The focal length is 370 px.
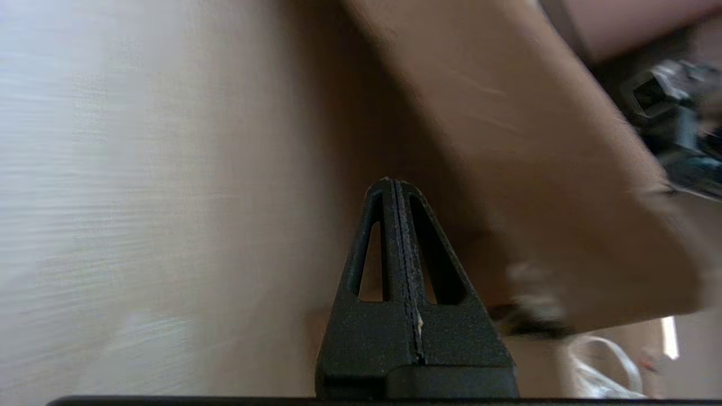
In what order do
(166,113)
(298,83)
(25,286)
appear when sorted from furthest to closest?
(298,83)
(166,113)
(25,286)

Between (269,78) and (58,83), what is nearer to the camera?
(58,83)

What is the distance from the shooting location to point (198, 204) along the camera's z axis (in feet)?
0.487

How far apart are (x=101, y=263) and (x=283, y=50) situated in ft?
0.456

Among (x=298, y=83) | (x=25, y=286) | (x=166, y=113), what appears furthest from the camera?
(x=298, y=83)

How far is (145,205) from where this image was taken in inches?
5.23

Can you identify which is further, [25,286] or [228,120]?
[228,120]

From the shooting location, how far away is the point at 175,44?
0.152 meters

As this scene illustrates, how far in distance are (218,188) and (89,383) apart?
3.16 inches

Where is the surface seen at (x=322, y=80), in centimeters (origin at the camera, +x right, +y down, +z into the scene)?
(-2.3, -7.7, 22.0)

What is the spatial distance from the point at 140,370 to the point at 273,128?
11.8cm

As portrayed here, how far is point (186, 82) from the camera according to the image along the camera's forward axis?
0.153m

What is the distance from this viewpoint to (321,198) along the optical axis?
0.201m

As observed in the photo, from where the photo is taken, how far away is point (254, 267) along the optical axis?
0.535 feet

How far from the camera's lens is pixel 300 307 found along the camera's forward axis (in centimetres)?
17.8

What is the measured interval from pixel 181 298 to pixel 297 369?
0.212 feet

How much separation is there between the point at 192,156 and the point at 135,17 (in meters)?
0.058

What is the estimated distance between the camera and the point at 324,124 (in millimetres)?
214

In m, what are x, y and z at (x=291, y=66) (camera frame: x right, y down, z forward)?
(-0.038, -0.079, 0.202)

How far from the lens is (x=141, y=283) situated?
5.04 inches

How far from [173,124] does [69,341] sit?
0.084m

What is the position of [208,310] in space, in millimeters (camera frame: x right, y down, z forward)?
(-61, 41, 145)

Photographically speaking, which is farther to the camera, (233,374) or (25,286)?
(233,374)
